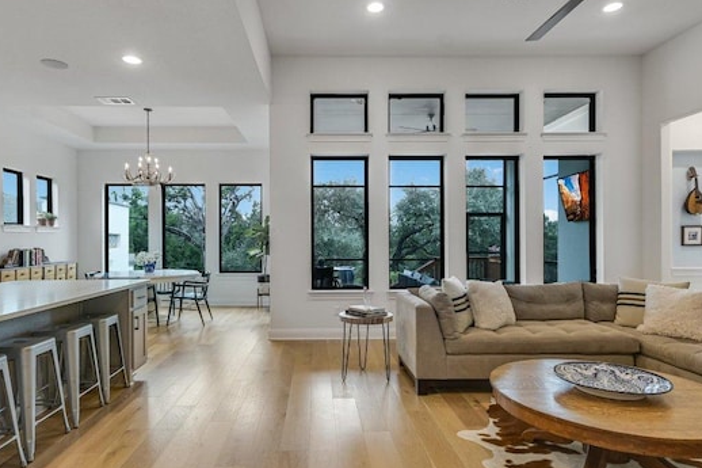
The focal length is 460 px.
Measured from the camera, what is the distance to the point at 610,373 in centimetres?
264

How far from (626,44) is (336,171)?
3.79 m

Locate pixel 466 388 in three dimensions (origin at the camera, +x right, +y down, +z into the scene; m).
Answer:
(0.98, 1.32, 3.92)

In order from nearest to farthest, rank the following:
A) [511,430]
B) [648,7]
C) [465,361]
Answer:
[511,430] → [465,361] → [648,7]

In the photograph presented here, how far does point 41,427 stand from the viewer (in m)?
2.96

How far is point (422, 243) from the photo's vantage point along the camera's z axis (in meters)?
6.03

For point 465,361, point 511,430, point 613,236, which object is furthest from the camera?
point 613,236

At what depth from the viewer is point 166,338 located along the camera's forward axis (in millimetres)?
5740

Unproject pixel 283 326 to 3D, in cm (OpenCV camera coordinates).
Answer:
(-85, 116, 571)

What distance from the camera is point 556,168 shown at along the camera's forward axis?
648cm

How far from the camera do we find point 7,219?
6.77m

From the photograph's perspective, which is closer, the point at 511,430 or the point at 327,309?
the point at 511,430

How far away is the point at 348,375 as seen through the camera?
4208 millimetres

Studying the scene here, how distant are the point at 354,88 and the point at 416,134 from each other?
98 centimetres

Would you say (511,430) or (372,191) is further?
(372,191)

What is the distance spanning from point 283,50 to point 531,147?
332cm

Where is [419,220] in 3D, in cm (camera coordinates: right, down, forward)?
(89, -17, 605)

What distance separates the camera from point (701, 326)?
12.3ft

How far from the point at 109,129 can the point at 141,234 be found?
2.08 m

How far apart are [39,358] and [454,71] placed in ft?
17.6

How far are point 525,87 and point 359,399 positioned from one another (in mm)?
4484

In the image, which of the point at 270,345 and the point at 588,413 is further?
the point at 270,345

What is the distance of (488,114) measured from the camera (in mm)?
6115
